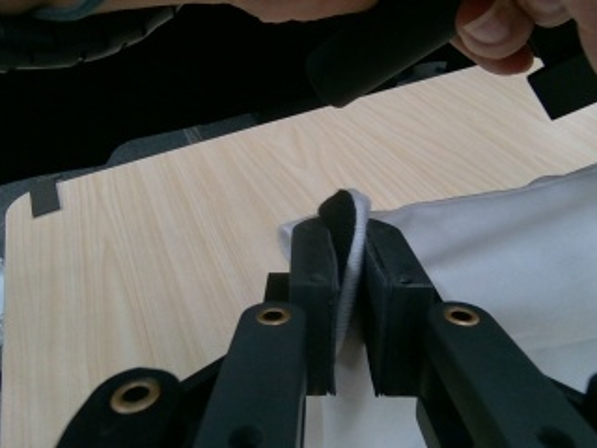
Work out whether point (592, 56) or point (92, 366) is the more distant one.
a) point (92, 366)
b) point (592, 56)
a
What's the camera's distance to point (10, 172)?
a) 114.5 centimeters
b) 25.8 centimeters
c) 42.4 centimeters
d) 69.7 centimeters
a
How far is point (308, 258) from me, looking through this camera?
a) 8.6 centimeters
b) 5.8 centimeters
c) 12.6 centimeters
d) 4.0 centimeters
a
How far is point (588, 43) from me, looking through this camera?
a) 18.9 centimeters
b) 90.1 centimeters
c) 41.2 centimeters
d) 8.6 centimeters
d
